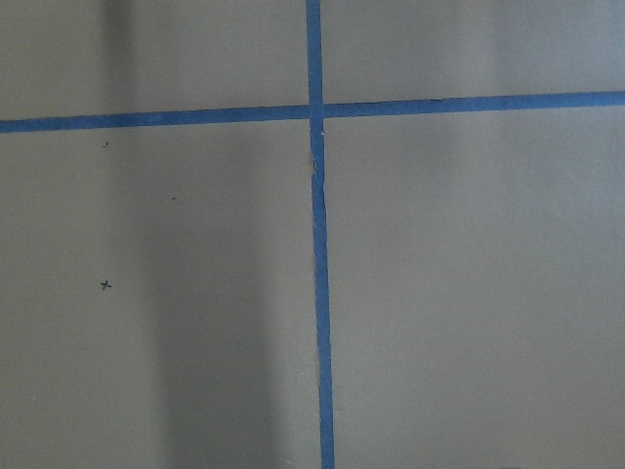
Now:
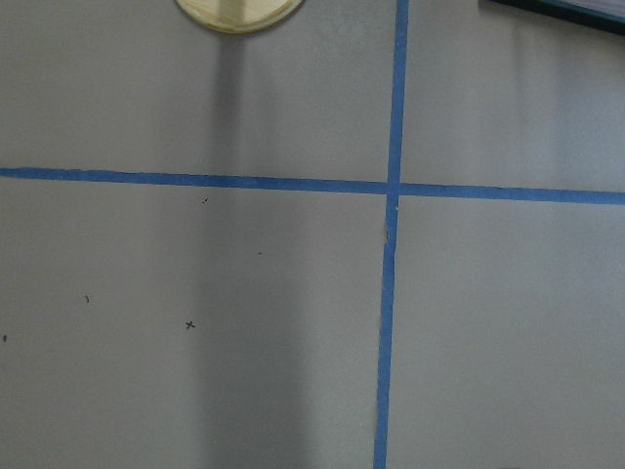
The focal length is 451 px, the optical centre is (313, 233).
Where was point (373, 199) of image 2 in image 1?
[295, 126]
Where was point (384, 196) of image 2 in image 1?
[307, 121]
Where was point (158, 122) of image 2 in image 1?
[42, 58]
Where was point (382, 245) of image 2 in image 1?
[309, 177]
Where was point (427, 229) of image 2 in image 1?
[357, 154]
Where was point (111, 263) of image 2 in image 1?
[10, 224]
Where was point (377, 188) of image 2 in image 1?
[298, 112]
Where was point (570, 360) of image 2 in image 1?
[523, 283]
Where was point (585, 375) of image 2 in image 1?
[540, 299]
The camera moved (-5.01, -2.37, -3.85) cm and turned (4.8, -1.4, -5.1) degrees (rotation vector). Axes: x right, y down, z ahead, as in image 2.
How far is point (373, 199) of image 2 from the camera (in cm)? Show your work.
Match in image 1: (295, 126)
Lens distortion: small
Corrected for the turn = (295, 126) rotated by (-4.8, 1.4, 5.1) degrees = (314, 165)
Shift in x = 314 − 373 = -59 px
Pixels from centre = 314 − 313 = 1 px
Depth = (focal length × move right − pixels from centre × move ahead) ÷ shift = (451 × (-5.01) − 1 × (-3.85)) ÷ (-59) = (-2259.51 − (-3.85)) ÷ (-59) = -2255.66 ÷ (-59) = 38.2 cm
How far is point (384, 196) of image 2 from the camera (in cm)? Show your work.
Match in image 1: (307, 121)
Lens distortion: small
Corrected for the turn = (307, 121) rotated by (-4.8, 1.4, 5.1) degrees = (326, 161)
Shift in x = 326 − 384 = -58 px
Pixels from centre = 326 − 313 = 13 px
Depth = (focal length × move right − pixels from centre × move ahead) ÷ shift = (451 × (-5.01) − 13 × (-3.85)) ÷ (-58) = (-2259.51 − (-50.05)) ÷ (-58) = -2209.46 ÷ (-58) = 38.1 cm
